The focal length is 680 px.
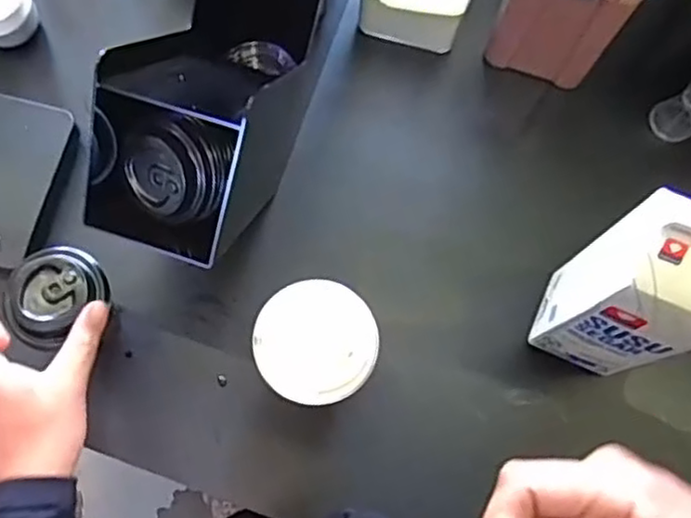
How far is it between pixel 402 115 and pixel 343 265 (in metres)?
0.17

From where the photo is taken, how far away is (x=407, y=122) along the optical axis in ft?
2.31

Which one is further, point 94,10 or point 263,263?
point 94,10

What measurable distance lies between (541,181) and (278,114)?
0.888 ft

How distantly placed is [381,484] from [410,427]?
0.184 feet

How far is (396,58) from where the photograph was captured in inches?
27.83

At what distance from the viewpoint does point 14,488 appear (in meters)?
0.41

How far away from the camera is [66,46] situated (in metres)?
0.69

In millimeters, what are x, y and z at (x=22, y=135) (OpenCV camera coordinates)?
(-308, -116, 629)

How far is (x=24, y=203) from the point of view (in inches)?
24.62

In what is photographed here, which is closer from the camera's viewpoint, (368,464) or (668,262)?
(668,262)

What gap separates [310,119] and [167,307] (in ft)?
0.76

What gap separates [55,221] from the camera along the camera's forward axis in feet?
2.01

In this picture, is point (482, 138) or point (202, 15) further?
point (482, 138)

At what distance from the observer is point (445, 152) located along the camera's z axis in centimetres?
70.7

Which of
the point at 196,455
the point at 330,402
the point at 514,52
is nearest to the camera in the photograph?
the point at 330,402

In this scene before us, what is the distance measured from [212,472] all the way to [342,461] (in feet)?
0.38

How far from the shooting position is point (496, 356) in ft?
2.05

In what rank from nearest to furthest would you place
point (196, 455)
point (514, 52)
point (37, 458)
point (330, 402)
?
point (37, 458) → point (330, 402) → point (196, 455) → point (514, 52)

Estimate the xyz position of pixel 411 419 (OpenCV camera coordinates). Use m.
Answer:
(0.057, 0.143, 0.609)

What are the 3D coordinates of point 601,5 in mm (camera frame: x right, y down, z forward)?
(200, -200, 572)

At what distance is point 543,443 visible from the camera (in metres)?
0.60

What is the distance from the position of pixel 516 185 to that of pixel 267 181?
0.833ft
